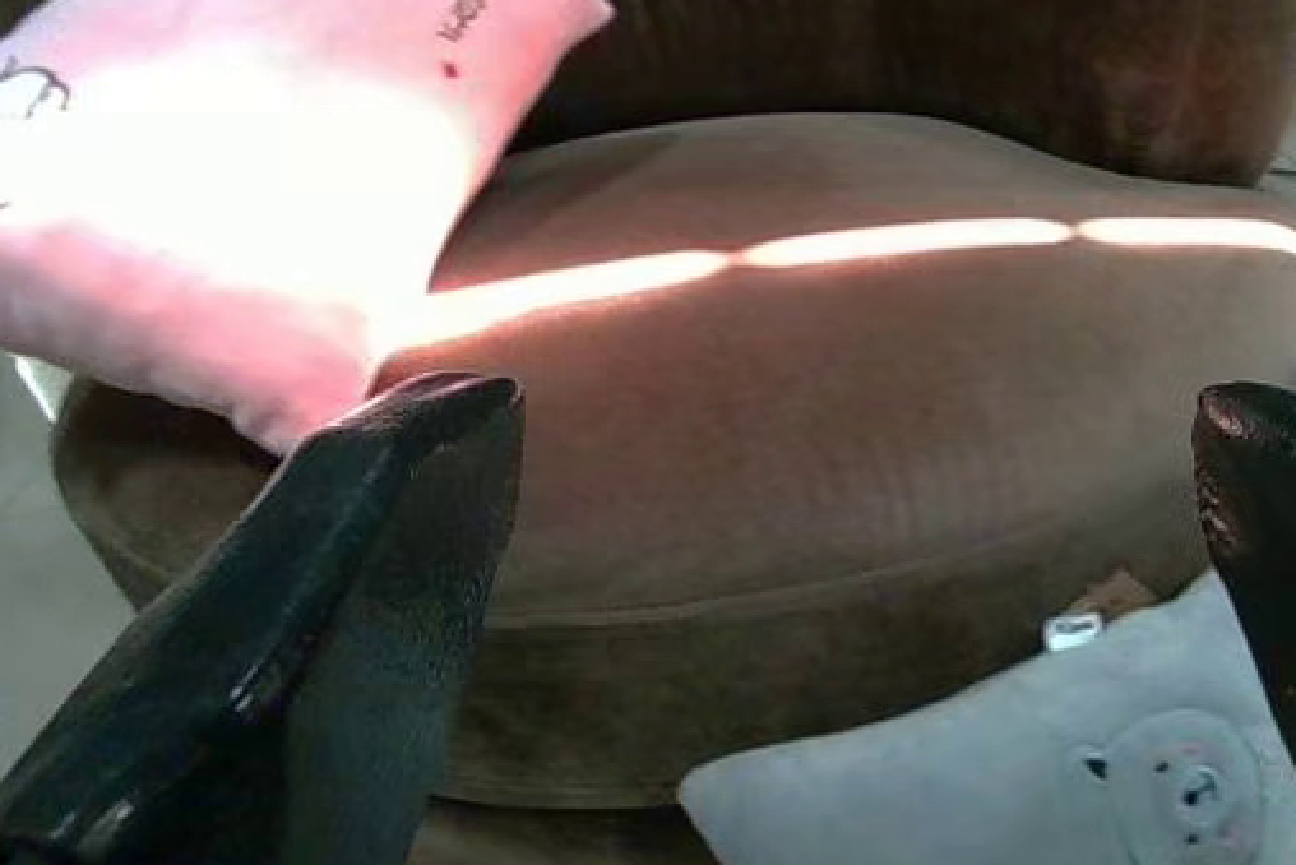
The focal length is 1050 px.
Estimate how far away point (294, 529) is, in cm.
6.8
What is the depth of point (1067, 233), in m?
0.580
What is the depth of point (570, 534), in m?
0.448
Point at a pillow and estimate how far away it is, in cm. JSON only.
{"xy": [223, 151], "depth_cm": 49.9}
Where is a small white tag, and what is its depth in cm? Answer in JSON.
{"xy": [1072, 628], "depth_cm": 48.9}
